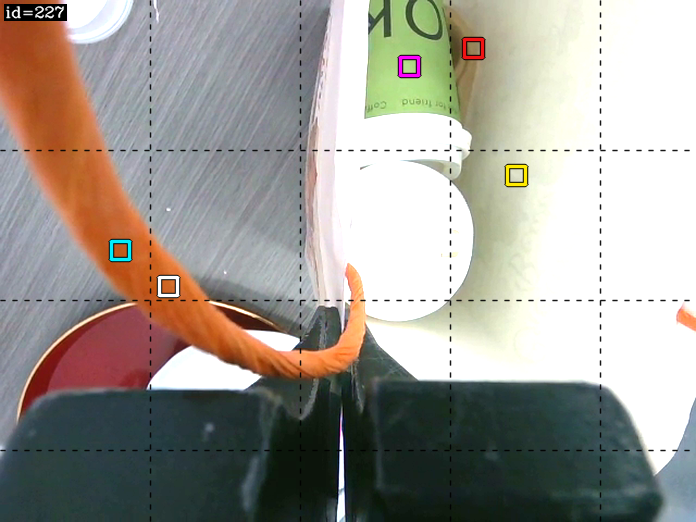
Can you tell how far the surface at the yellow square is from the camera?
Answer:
Around 0.250 metres.
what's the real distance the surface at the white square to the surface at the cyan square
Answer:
0.009 metres or so.
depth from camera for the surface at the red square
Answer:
Its depth is about 0.312 metres.
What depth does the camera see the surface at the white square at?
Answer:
Close to 0.070 metres.
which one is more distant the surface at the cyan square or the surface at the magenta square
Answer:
The surface at the magenta square is the more distant one.
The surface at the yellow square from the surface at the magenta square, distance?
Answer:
~0.089 metres
